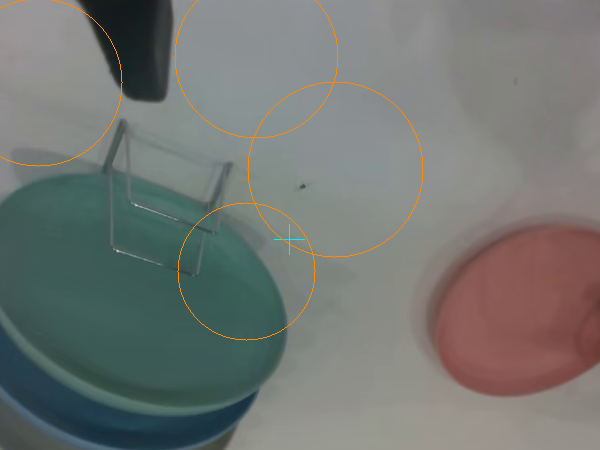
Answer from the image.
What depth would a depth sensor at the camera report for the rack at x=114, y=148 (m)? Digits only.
0.46
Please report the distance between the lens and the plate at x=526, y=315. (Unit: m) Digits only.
0.61
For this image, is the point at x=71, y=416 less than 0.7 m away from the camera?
yes
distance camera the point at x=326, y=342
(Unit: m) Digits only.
0.60
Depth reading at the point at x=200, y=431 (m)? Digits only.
0.38
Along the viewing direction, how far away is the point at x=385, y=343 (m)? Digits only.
0.61
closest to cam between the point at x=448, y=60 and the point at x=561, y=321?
point at x=448, y=60
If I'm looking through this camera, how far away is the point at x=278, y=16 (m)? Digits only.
0.43
